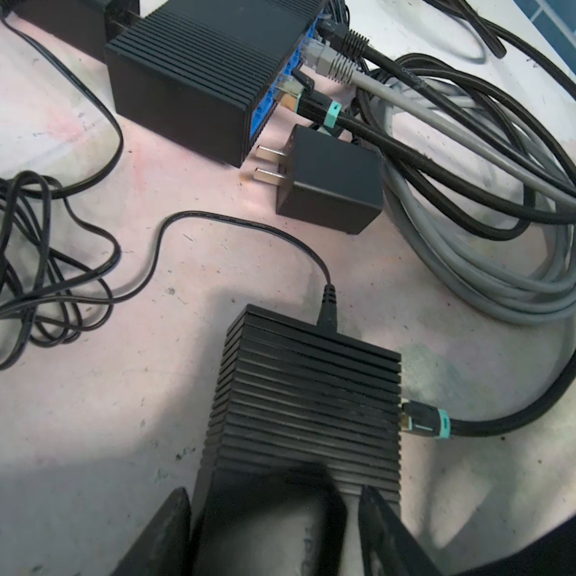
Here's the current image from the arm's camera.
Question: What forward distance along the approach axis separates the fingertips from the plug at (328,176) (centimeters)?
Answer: 10.5 centimeters

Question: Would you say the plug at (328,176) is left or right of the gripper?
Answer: right

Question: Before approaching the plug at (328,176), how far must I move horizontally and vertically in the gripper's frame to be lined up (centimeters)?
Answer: right by 2.9 centimeters / up by 7.3 centimeters

